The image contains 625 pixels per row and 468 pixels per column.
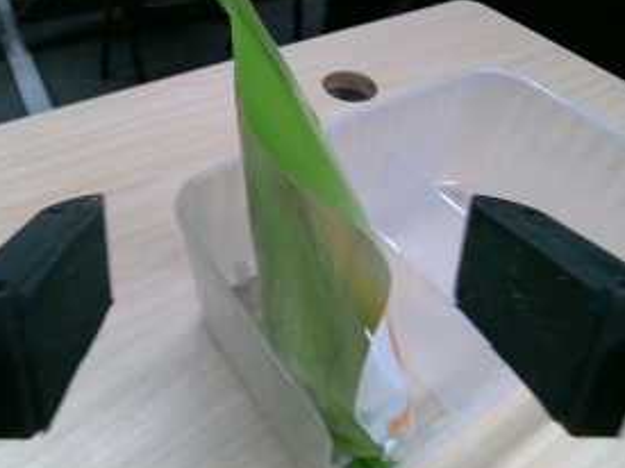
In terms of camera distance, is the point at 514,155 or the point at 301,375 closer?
the point at 301,375

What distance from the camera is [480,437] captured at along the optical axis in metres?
0.26

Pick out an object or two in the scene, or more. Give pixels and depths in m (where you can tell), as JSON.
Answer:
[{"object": "pouch", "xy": [305, 248]}, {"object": "tub wall", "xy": [248, 328], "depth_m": 0.194}]

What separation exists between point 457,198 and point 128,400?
0.26 m

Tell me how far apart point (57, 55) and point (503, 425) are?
169.6cm

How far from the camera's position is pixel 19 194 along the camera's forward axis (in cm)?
31.8

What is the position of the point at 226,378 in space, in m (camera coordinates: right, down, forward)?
(-0.046, 0.076, 0.258)

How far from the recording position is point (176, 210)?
209 millimetres

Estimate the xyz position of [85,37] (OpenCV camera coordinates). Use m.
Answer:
(-0.782, -0.677, 1.597)

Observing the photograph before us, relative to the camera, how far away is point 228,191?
0.784 ft

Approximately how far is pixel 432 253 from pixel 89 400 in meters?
0.21

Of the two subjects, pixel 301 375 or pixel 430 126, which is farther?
pixel 430 126

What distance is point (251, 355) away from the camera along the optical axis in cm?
21.2

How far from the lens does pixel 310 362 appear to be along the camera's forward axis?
163mm

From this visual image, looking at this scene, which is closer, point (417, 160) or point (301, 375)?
point (301, 375)

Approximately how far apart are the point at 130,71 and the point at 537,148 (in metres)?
1.44

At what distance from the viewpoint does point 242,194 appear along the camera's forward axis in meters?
0.25

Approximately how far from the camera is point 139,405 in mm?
242
